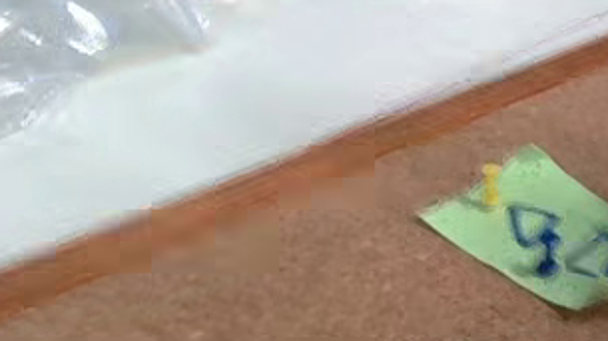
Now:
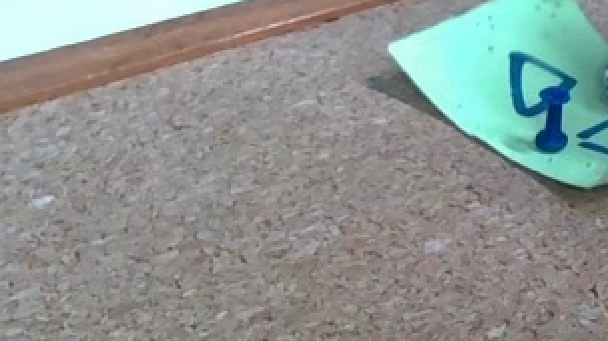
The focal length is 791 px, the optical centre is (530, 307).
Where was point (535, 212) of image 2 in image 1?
[539, 324]
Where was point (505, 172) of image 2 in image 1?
[514, 293]
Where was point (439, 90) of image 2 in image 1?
[461, 228]
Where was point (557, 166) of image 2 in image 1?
[552, 290]
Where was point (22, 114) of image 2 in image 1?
[156, 262]
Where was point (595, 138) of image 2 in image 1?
[577, 263]
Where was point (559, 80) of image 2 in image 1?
[546, 219]
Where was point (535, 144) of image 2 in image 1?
[534, 271]
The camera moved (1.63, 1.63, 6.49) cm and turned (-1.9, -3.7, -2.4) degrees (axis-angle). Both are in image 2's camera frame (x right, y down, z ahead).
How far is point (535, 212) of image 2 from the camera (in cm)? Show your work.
In image 1: (539, 324)
Lens distortion: small
With the camera's turn undone = (539, 324) rotated by (1.9, 3.7, 2.4) degrees = (590, 299)
Shift in y = 299 − 212 = 87 px
Pixels from centre = 299 − 307 = -8 px
Depth = (focal length × move down − pixels from centre × move ahead) / shift = (791 × 1.63 − (-8) × 6.49) / 87 = (1289.33 − (-51.92)) / 87 = 1341.25 / 87 = 15.4 cm
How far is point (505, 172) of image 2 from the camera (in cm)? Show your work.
In image 1: (514, 293)
Lens distortion: small
With the camera's turn undone = (514, 293) rotated by (1.9, 3.7, 2.4) degrees = (566, 267)
Shift in y = 267 − 172 = 95 px
Pixels from centre = 267 − 307 = -40 px
Depth = (focal length × move down − pixels from centre × move ahead) / shift = (791 × 1.63 − (-40) × 6.49) / 95 = (1289.33 − (-259.6)) / 95 = 1548.93 / 95 = 16.3 cm
